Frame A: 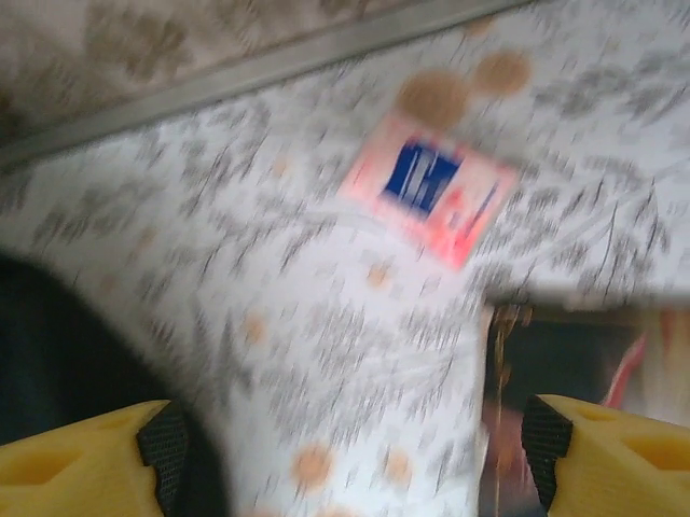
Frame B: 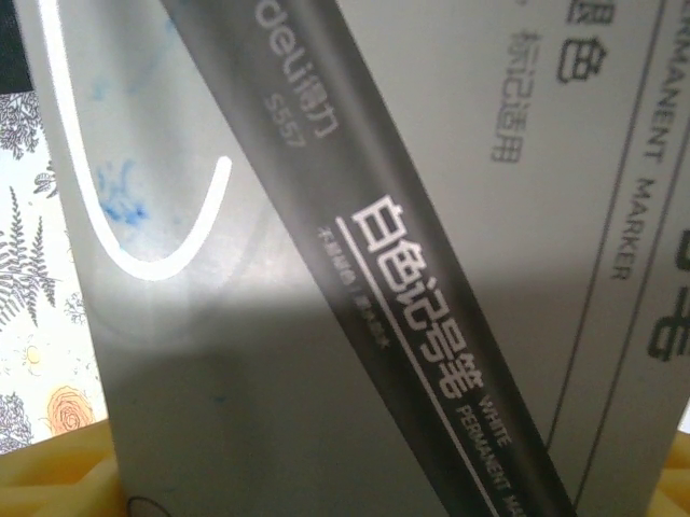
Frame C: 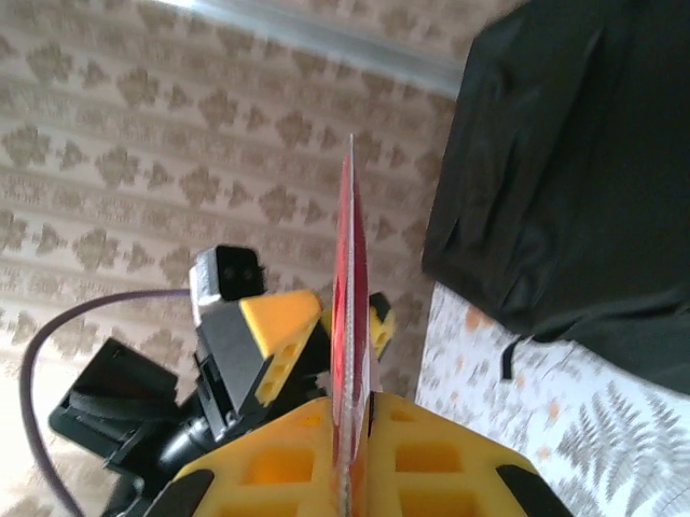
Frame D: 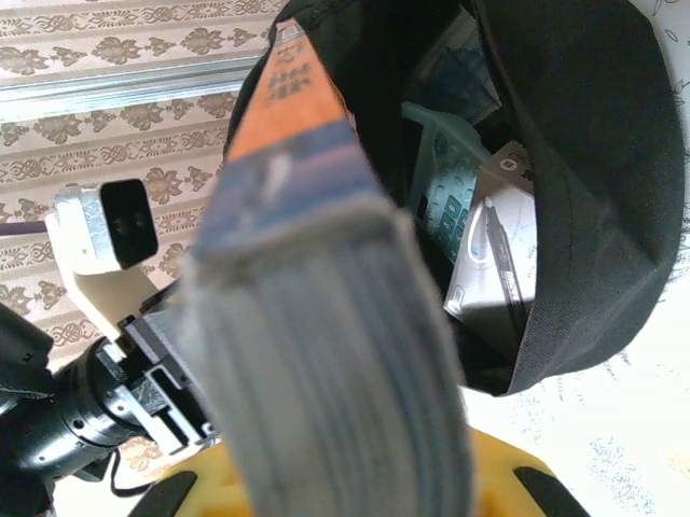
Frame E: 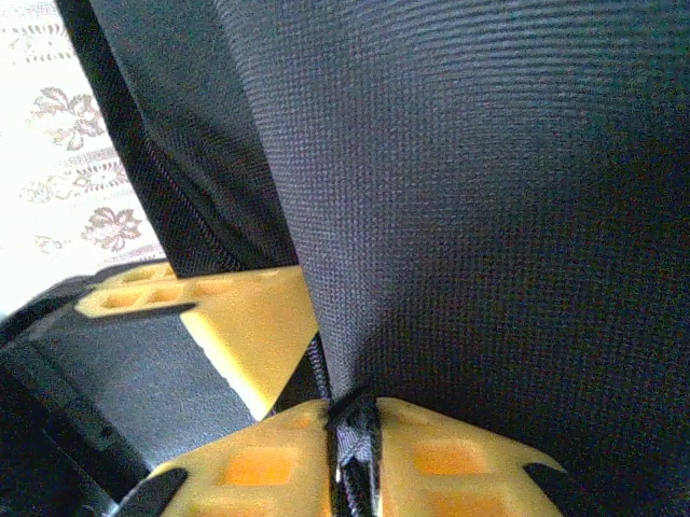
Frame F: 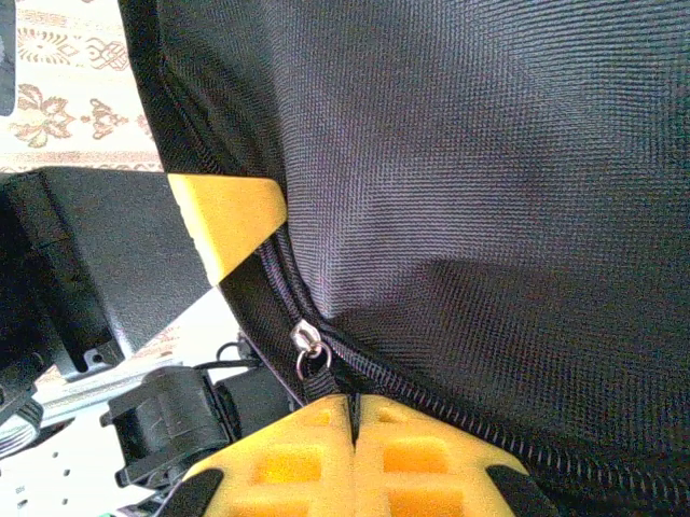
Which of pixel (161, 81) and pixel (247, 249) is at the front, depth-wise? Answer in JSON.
{"value": "pixel (247, 249)"}
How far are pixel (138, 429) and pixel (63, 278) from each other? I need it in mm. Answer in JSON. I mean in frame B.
{"value_mm": 199}
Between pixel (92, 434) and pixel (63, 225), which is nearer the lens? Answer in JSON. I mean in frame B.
{"value": "pixel (92, 434)"}
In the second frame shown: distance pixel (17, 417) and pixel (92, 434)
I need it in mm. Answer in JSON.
{"value_mm": 229}
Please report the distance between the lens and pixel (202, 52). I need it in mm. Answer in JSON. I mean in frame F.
{"value_mm": 152}
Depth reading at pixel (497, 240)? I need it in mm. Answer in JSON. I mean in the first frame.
{"value_mm": 220}
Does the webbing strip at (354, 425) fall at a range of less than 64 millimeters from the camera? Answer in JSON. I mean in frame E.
{"value": false}
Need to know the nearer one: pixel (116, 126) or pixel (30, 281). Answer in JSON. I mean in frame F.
{"value": "pixel (30, 281)"}
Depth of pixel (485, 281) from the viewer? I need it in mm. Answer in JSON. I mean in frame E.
{"value_mm": 73}
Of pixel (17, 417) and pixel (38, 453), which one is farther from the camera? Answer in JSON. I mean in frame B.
{"value": "pixel (17, 417)"}
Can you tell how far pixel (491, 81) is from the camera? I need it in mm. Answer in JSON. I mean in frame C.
{"value_mm": 445}
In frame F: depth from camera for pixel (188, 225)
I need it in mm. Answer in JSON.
{"value_mm": 125}
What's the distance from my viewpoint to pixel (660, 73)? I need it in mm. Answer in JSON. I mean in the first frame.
{"value_mm": 214}
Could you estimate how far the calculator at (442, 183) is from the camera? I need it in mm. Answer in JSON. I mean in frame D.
{"value_mm": 336}
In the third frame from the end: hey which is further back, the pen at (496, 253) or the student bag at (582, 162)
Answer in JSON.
{"value": "pen"}
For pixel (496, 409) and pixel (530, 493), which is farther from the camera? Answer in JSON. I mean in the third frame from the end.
{"value": "pixel (496, 409)"}
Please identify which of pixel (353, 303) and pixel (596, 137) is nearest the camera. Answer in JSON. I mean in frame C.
{"value": "pixel (353, 303)"}
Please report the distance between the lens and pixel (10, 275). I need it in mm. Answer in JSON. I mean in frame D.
{"value_mm": 662}
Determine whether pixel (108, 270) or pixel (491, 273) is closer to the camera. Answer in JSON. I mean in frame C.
{"value": "pixel (491, 273)"}
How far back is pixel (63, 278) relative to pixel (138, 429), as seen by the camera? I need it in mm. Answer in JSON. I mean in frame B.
{"value_mm": 158}
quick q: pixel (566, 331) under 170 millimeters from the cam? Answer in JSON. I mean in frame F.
{"value": true}
